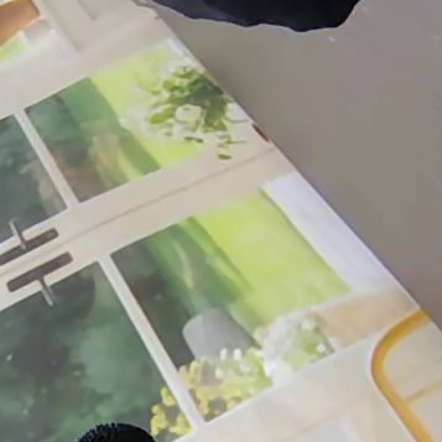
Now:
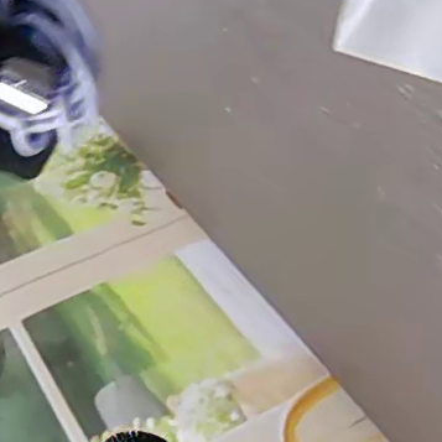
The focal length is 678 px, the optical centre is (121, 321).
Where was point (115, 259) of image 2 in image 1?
[202, 193]
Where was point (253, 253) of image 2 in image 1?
[343, 186]
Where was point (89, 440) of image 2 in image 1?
[177, 369]
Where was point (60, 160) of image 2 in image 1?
[144, 93]
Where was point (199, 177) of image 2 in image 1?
[291, 110]
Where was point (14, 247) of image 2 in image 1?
[101, 182]
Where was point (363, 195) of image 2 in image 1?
out of view
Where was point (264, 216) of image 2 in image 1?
[360, 148]
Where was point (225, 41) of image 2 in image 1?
out of view
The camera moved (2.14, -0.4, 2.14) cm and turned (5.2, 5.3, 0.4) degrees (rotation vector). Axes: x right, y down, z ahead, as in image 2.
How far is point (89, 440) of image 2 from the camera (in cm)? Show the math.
Same point in image 1: (177, 369)
Lens distortion: small
Without the rotation = (177, 369) rotated by (-5.2, -5.3, -0.4) degrees = (115, 431)
Parallax in x = 115 - 89 = 26 px
Pixels from centre = 115 - 121 = -6 px
Depth = (focal length · move right - pixels from centre · move ahead) / parallax = (678 · 2.14 - (-6) · 2.14) / 26 = (1450.92 - (-12.84)) / 26 = 1463.76 / 26 = 56.3 cm
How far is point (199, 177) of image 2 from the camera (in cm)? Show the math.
Same point in image 1: (291, 110)
Lens distortion: small
Without the rotation = (291, 110) rotated by (-5.2, -5.3, -0.4) degrees = (221, 178)
Parallax in x = 221 - 199 = 22 px
Pixels from centre = 221 - 121 = 100 px
Depth = (focal length · move right - pixels from centre · move ahead) / parallax = (678 · 2.14 - 100 · 2.14) / 22 = (1450.92 - 214) / 22 = 1236.92 / 22 = 56.2 cm
